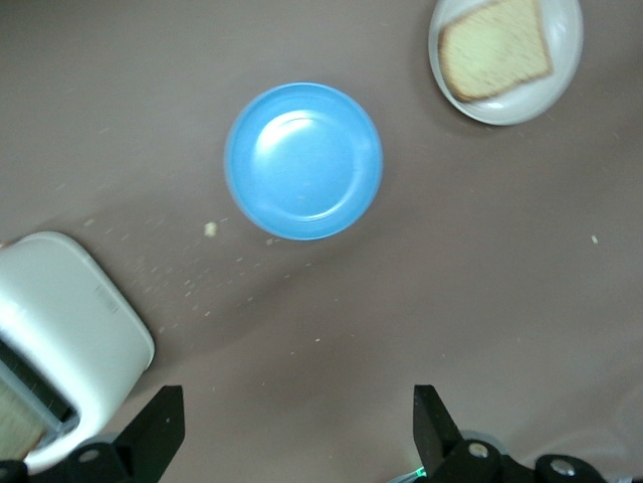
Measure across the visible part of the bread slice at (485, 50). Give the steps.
Physical size ~ 14.1 cm
Opposite edges: (440, 66), (542, 32)
Size in pixels = sqrt((542 - 440)**2 + (66 - 32)**2) = 108 px
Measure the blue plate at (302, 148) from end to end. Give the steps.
Physical size ~ 20.3 cm
Opposite edges: (225, 161), (381, 161)
Size in pixels = 381 - 225 = 156 px
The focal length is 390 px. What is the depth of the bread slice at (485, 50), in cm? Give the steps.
Distance from the camera = focal length * physical size / size in pixels = 390 * 14.1 / 108 = 50.9 cm
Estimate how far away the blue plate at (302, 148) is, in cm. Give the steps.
Distance from the camera = focal length * physical size / size in pixels = 390 * 20.3 / 156 = 50.8 cm
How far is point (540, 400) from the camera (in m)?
0.664
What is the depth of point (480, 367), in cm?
63.5
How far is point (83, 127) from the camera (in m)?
0.485
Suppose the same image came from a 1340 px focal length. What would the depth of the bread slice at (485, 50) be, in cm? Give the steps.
Distance from the camera = focal length * physical size / size in pixels = 1340 * 14.1 / 108 = 174.9 cm
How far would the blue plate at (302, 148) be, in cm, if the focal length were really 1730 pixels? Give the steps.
Distance from the camera = focal length * physical size / size in pixels = 1730 * 20.3 / 156 = 225.1 cm
